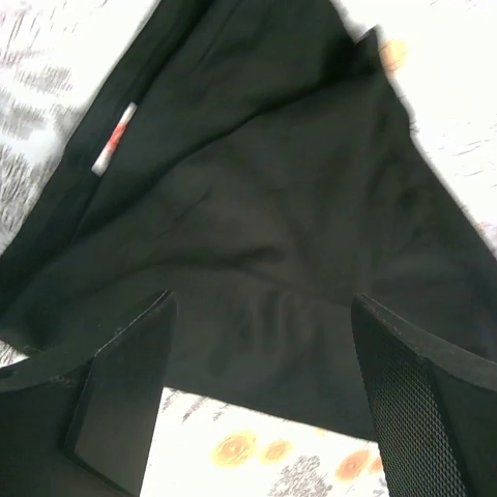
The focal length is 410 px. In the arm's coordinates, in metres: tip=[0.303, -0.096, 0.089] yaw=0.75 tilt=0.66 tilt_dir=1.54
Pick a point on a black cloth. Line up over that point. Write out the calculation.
Black cloth: pixel (268, 192)
Where the gripper would land: (198, 239)
Offset right in the picture ≈ 0.037 m
Offset up in the picture ≈ 0.021 m
Picture right, in the arm's axes = (cos(yaw), sin(yaw)) = (cos(0.75), sin(0.75)) = (0.732, 0.682)
Picture up, in the arm's axes = (-sin(yaw), cos(yaw)) = (-0.682, 0.732)
Move = offset right * picture right + offset up * picture up = 0.037 * (0.732, 0.682) + 0.021 * (-0.682, 0.732) = (0.013, 0.041) m
Goal = tip + move = (0.303, -0.096) + (0.013, 0.041) = (0.316, -0.055) m
Length of the move = sqrt(0.013^2 + 0.041^2) = 0.043 m
Already lined up (within 0.02 m)? 0.043 >= 0.02, so no
